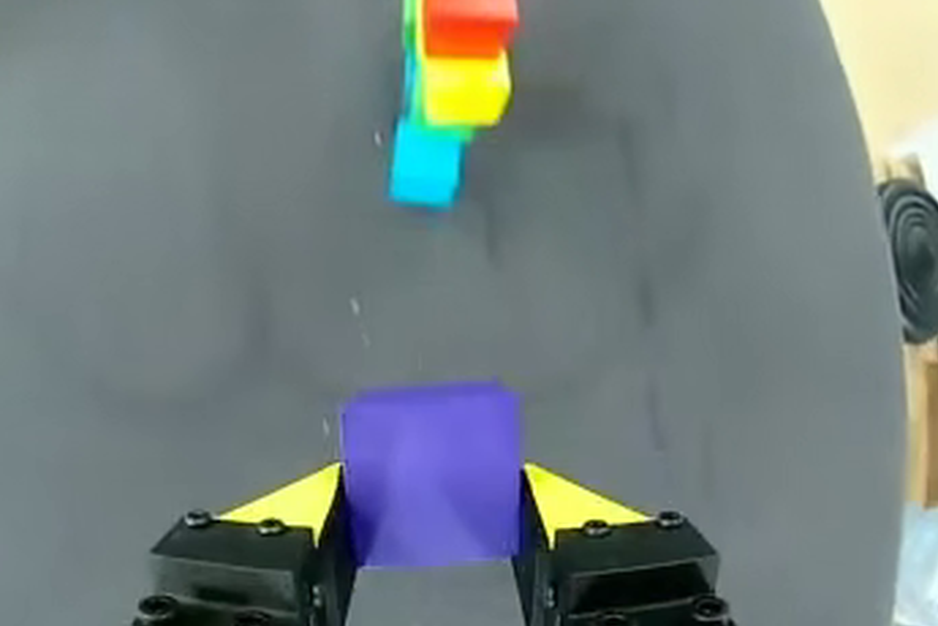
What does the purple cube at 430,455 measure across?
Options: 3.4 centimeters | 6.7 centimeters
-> 3.4 centimeters
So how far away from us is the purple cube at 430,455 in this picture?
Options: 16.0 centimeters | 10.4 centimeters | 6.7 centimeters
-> 10.4 centimeters
